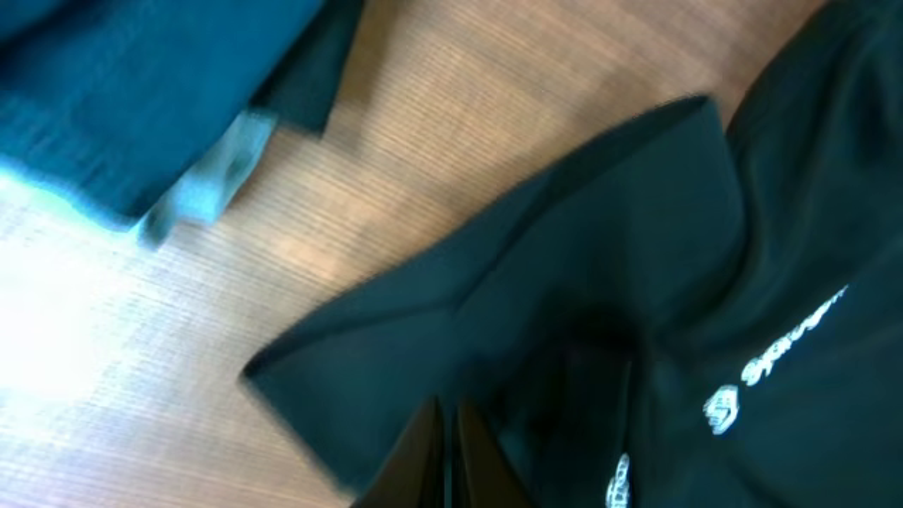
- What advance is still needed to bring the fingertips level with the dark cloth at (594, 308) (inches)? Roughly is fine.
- 4 inches
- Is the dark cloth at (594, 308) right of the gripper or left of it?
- right
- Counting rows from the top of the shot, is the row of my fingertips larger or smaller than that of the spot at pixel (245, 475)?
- smaller
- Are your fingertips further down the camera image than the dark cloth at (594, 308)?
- yes
